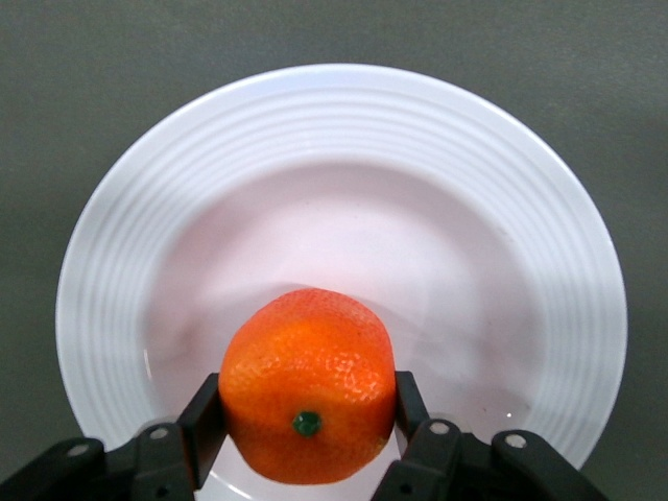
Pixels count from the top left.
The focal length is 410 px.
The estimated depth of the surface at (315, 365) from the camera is 12.7 cm.
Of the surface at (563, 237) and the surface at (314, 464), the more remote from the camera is the surface at (563, 237).
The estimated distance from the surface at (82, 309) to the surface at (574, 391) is 20.3 cm.
